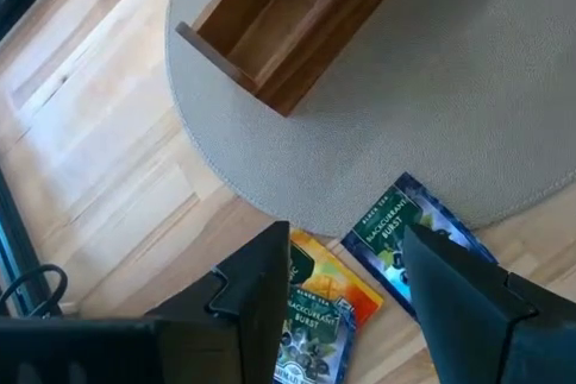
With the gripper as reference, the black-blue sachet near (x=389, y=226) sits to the right.
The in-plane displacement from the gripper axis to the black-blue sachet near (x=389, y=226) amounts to 36 mm right and 60 mm down.
